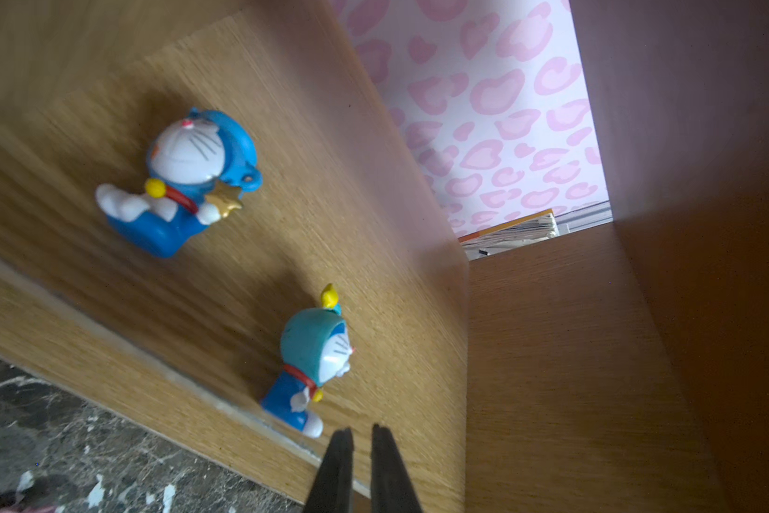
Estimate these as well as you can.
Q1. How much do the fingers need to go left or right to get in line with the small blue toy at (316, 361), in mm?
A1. 17 millimetres left

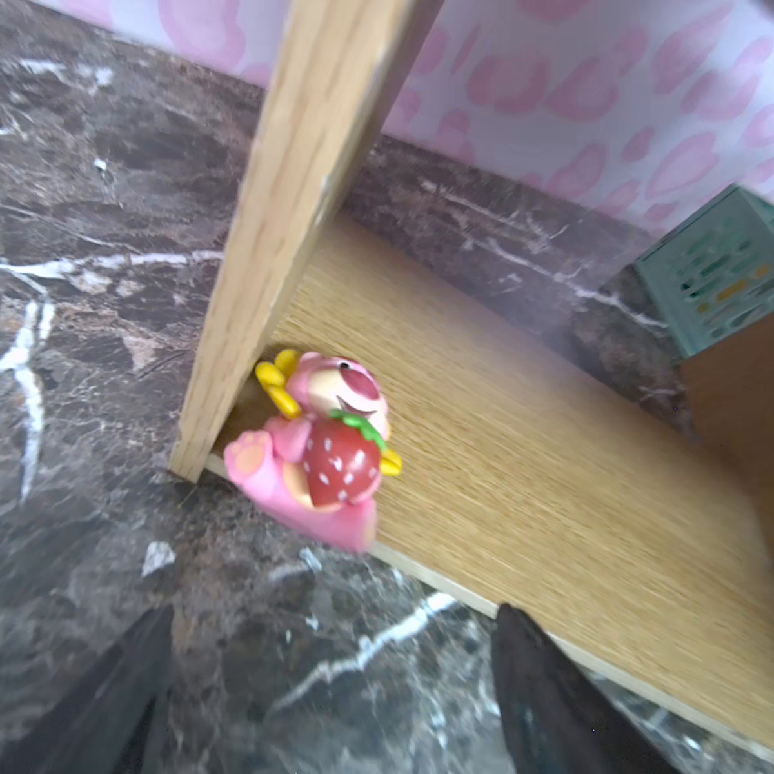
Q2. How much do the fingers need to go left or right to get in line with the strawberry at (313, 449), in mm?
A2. 6 millimetres left

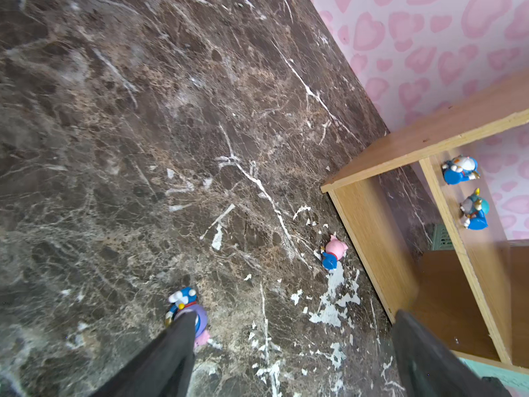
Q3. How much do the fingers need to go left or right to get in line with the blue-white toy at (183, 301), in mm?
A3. 106 millimetres left

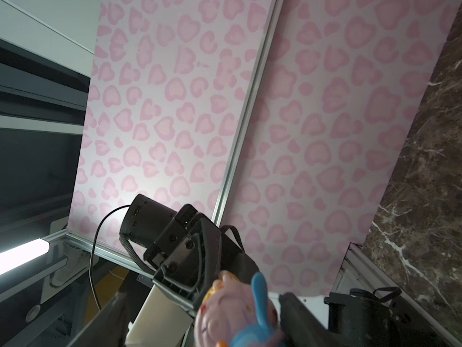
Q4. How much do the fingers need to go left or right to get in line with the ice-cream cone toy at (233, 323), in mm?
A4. 11 millimetres right

